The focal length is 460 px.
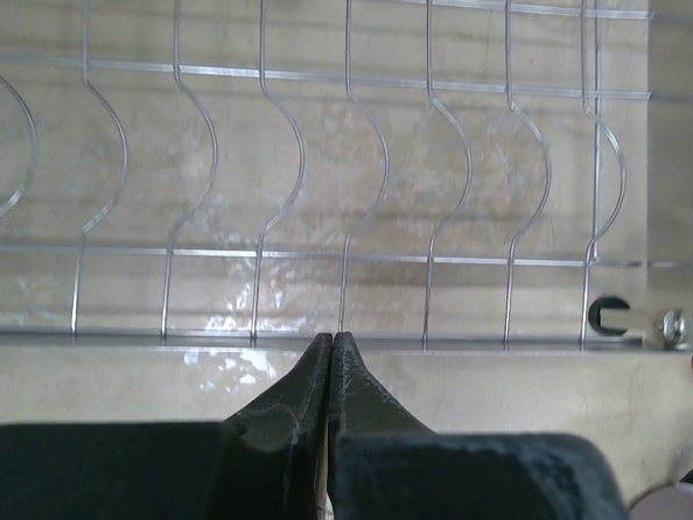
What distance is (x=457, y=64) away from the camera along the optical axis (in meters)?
0.259

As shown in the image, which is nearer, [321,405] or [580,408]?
[321,405]

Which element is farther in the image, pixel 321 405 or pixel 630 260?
pixel 630 260

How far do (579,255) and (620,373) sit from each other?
0.074 m

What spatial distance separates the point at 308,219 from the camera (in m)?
0.251

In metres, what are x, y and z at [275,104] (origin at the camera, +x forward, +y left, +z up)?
(0.252, 0.039, 0.086)

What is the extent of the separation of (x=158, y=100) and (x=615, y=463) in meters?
0.331

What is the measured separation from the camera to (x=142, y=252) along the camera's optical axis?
0.802ft

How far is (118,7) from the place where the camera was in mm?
248

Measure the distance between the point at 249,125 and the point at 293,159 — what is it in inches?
1.19

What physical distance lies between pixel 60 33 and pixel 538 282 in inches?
11.65

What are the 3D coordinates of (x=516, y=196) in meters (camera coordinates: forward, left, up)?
(0.258, -0.098, 0.037)

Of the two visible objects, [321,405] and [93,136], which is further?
[93,136]

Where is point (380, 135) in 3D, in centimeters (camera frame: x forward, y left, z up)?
(25.4, -1.9, 6.9)

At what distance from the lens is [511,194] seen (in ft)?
0.847

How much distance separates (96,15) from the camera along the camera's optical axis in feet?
0.811

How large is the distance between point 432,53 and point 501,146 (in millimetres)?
66

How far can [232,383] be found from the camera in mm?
246

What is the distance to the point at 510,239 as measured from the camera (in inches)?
10.13

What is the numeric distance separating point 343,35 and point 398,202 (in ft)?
0.324

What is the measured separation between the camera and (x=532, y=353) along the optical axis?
255 millimetres
